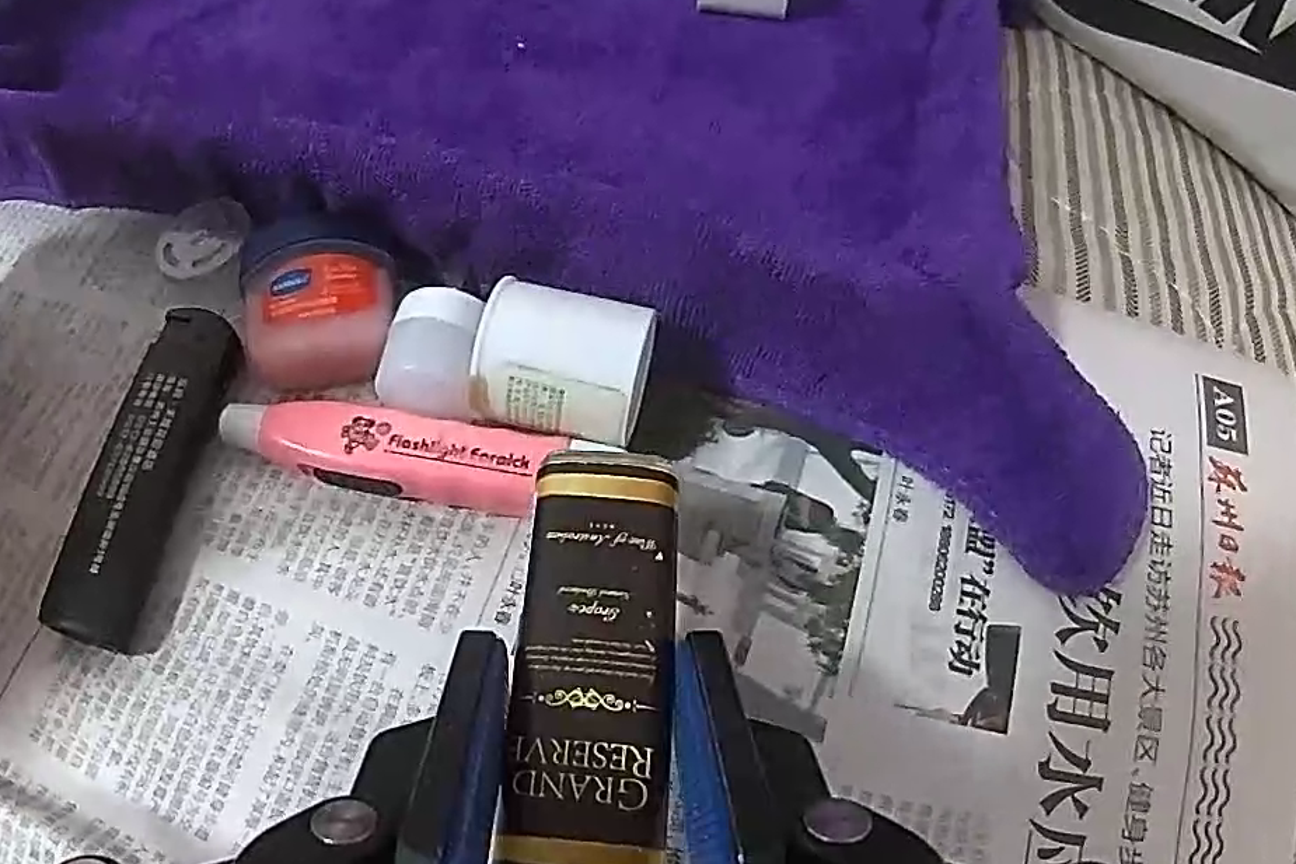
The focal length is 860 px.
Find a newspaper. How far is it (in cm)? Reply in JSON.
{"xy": [320, 679], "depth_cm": 15.3}
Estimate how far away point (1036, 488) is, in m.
0.151
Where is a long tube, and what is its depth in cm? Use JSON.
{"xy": [139, 479], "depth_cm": 16.1}
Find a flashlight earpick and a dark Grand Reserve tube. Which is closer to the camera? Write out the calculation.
Flashlight earpick: at (419, 453), depth ≈ 16.5 cm
Dark Grand Reserve tube: at (587, 706), depth ≈ 11.4 cm
Comparison: 11.4 < 16.5
Closer to the camera: dark Grand Reserve tube
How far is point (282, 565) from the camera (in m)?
0.165
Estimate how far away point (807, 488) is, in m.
0.173
